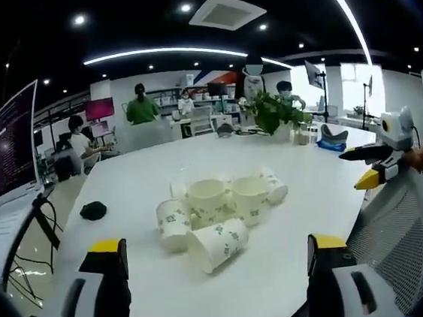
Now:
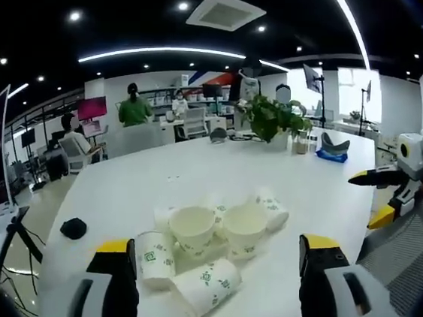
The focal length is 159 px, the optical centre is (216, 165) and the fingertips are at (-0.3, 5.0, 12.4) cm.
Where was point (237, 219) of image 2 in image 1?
[243, 187]
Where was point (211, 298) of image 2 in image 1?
[223, 247]
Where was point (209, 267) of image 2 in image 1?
[221, 224]
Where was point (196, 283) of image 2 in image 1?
[211, 233]
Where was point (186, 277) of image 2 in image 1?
[202, 231]
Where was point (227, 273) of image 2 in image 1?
[236, 226]
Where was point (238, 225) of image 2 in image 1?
[244, 190]
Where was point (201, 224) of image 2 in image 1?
[214, 189]
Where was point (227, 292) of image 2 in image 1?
[236, 245]
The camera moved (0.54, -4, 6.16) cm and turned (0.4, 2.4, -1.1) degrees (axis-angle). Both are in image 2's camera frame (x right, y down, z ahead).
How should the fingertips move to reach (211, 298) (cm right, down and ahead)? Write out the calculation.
Same point in image 1: (223, 247)
Lens distortion: too large to triangulate
Depth ≈ 13.6 cm
Right of the camera ≈ -0.6 cm
Down from the camera ≈ 15.4 cm
Offset = (right, down, depth) − fingertips = (-0.6, 15.4, 13.6) − (-0.3, 5.0, 12.4) = (-0.3, 10.4, 1.2) cm
Would closing now pinch that exact spot? no
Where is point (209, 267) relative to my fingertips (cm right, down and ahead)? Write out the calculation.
Same point in image 1: (221, 224)
Lens distortion: too large to triangulate
Depth ≈ 17.4 cm
Right of the camera ≈ -0.8 cm
Down from the camera ≈ 13.2 cm
Offset = (right, down, depth) − fingertips = (-0.8, 13.2, 17.4) − (-0.3, 5.0, 12.4) = (-0.5, 8.2, 5.0) cm
Would closing now pinch that exact spot? no
